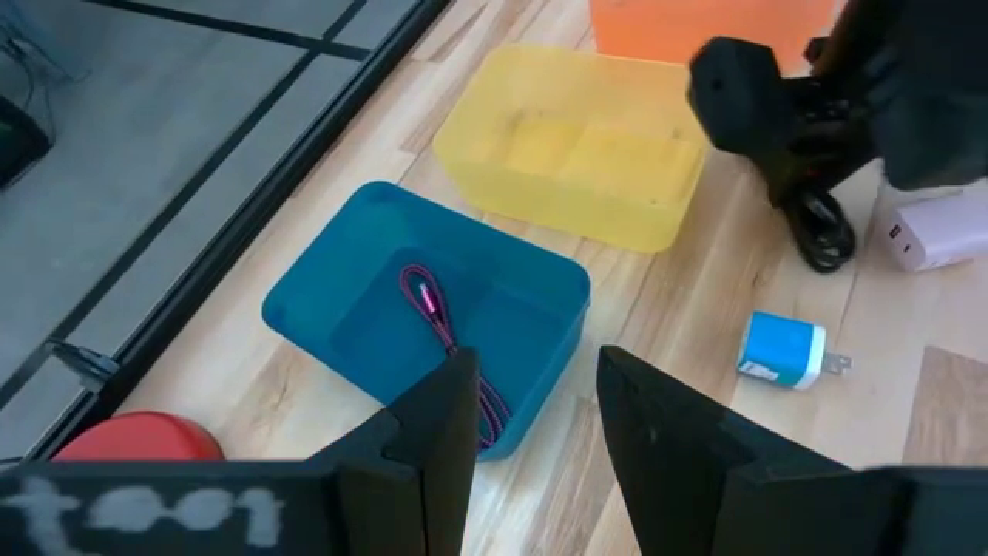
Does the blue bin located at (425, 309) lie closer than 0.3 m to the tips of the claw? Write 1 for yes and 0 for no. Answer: 1
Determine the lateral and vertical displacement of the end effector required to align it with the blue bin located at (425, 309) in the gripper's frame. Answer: 0.063 m to the left; 0.085 m down
